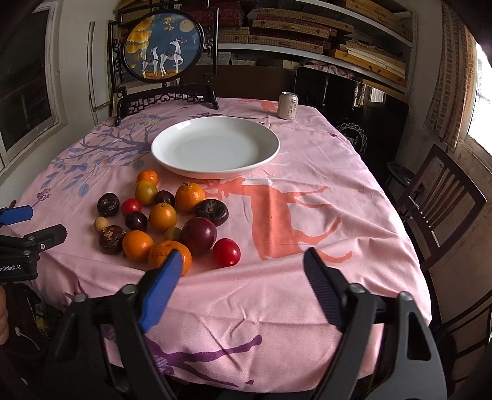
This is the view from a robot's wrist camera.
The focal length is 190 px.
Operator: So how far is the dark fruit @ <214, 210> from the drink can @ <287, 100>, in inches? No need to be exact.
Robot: 19
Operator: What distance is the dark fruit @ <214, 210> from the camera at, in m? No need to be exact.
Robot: 0.23
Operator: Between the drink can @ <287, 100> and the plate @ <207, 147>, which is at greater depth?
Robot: drink can
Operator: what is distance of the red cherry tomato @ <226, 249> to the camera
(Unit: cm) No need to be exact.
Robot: 19
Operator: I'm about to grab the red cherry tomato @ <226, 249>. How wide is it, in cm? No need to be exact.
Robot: 3
